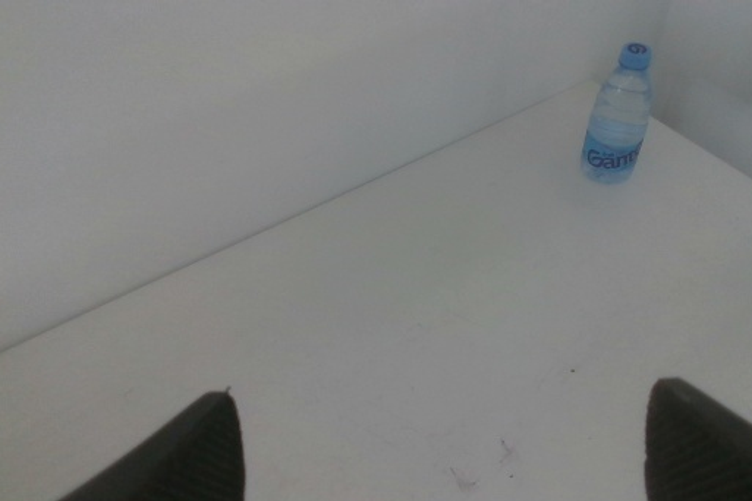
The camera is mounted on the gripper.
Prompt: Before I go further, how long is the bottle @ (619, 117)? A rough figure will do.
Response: Probably 6 inches.

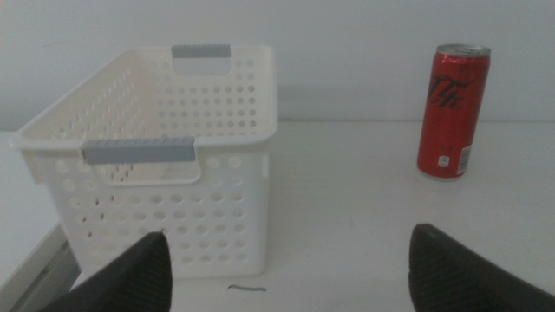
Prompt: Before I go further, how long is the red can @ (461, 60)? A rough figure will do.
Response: Probably 6 inches.

